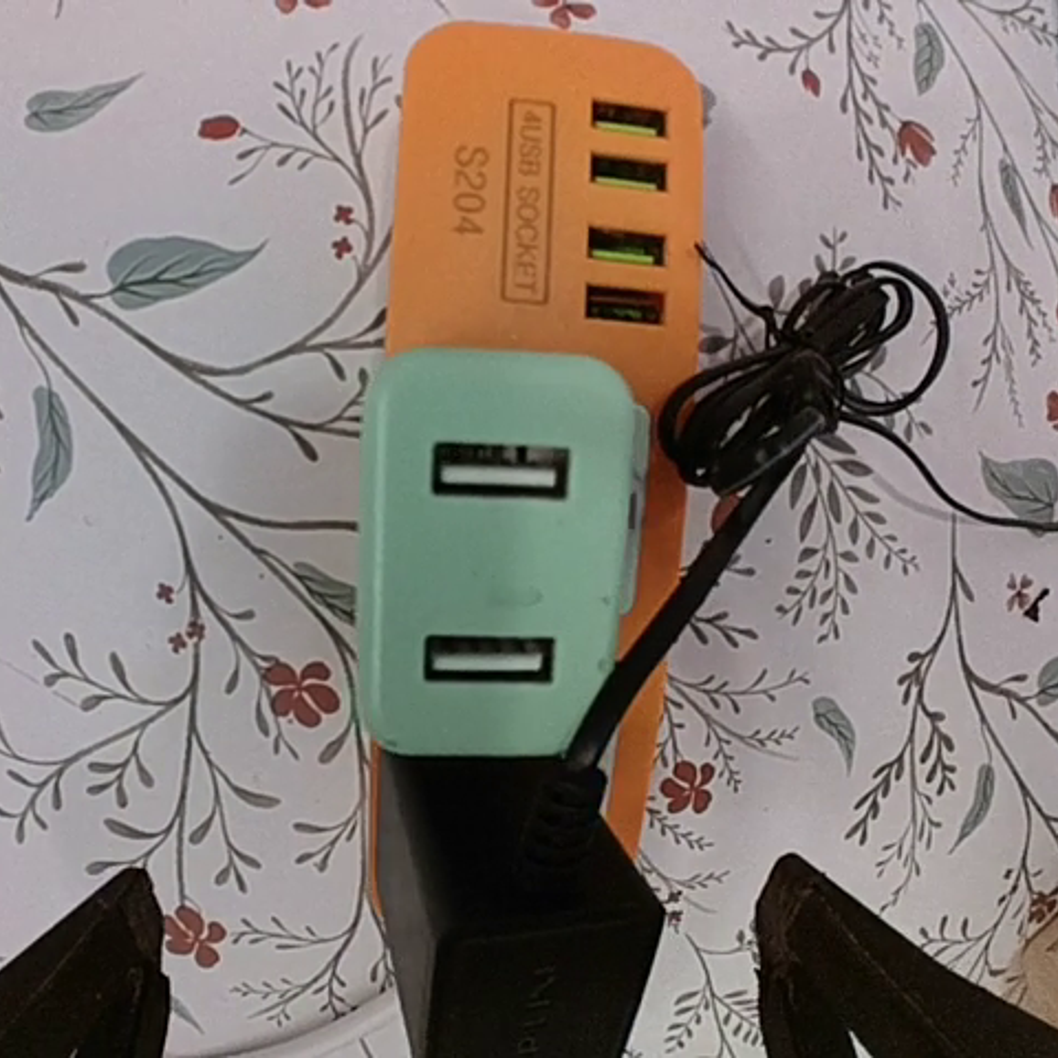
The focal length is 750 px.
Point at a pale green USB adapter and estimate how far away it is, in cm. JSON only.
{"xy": [499, 486], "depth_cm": 9.2}
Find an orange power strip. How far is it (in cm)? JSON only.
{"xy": [547, 214], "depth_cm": 10.9}
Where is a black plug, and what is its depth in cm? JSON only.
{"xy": [514, 970], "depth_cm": 7.8}
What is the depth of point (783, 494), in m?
0.148
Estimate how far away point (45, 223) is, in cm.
13.1
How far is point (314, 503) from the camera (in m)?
0.143
